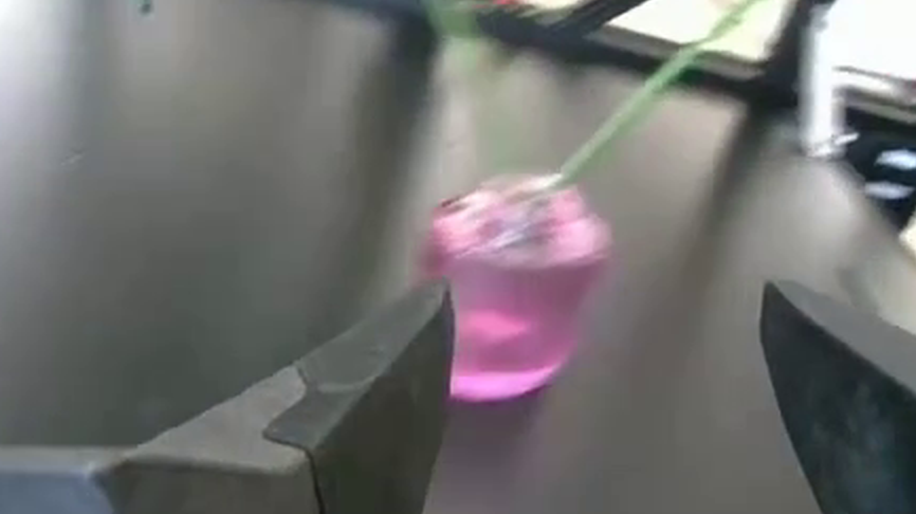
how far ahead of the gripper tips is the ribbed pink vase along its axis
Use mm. 120
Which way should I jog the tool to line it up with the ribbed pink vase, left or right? left
